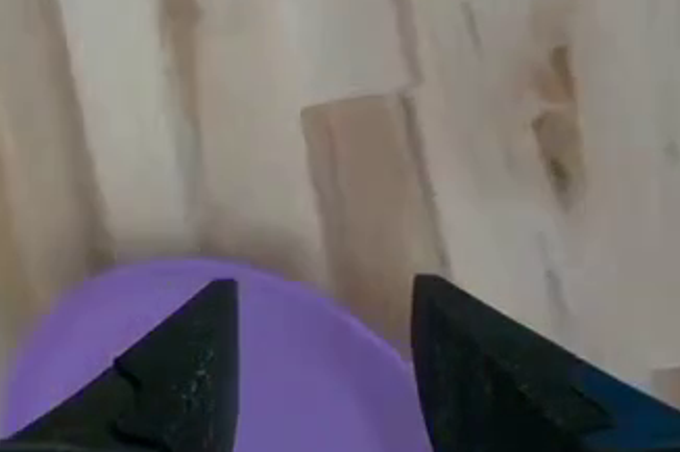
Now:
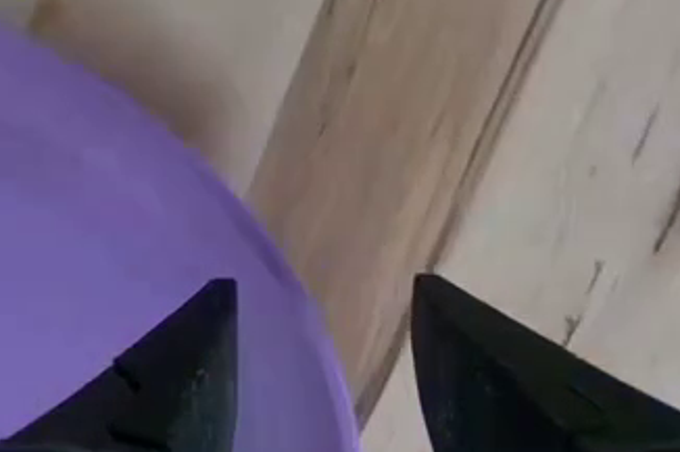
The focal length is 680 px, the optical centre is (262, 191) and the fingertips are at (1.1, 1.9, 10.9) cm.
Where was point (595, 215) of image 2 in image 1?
[514, 208]
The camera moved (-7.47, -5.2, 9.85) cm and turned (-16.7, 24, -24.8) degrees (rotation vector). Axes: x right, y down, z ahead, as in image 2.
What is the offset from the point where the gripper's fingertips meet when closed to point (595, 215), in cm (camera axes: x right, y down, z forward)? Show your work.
Same point in image 1: (514, 208)
Lens distortion: small
Corrected for the turn = (514, 208) rotated by (16.7, -24, 24.8) degrees = (240, 55)
Disparity in x = 240 - 595 = -355 px
Pixels from centre = 240 - 262 = -22 px
Depth = (focal length · move right - pixels from centre · move ahead) / disparity = (680 · (-7.47) - (-22) · 9.85) / (-355) = (-5079.6 - (-216.7)) / (-355) = -4862.9 / (-355) = 13.7 cm
Right of the camera = (x - centre x) · depth / focal length = (595 - 262) · 13.7 / 680 = 6.7 cm
Down from the camera = (y - centre y) · depth / focal length = (215 - 191) · 13.7 / 680 = 0.5 cm
From the fingertips = (right, down, depth) - fingertips = (6.7, 0.5, 13.7) - (1.1, 1.9, 10.9) = (5.6, -1.4, 2.8) cm
Would the fingertips close on that exact spot? no
